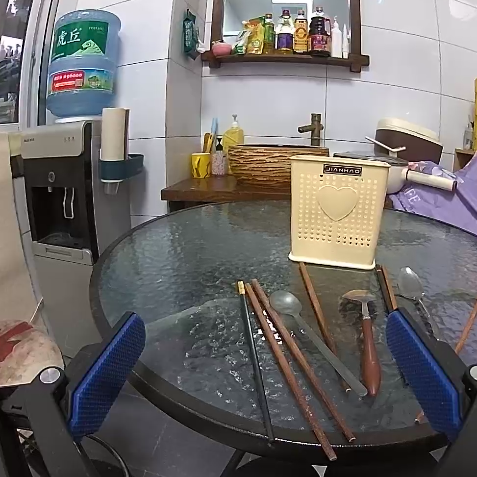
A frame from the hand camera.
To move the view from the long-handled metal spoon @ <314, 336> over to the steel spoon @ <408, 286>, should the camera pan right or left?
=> right
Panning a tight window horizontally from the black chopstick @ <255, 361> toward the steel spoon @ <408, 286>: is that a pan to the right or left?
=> right
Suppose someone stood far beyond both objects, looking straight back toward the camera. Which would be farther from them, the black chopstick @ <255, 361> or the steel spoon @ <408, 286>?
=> the black chopstick
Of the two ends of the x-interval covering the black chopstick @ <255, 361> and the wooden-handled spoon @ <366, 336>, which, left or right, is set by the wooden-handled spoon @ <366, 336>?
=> right
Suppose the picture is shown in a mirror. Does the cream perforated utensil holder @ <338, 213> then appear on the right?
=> no
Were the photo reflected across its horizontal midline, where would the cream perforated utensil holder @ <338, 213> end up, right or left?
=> right
